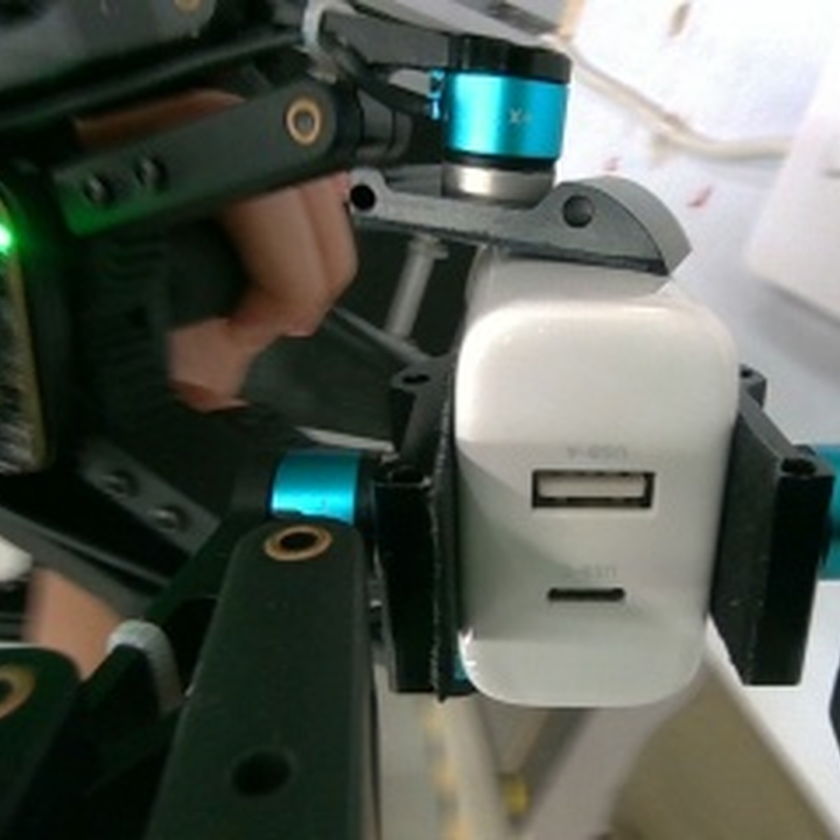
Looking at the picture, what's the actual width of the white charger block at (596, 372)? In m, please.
To fit around the white charger block at (596, 372), the fingers should spread 0.031 meters.
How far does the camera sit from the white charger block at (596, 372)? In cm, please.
The camera is separated from the white charger block at (596, 372) by 8.7 centimeters.
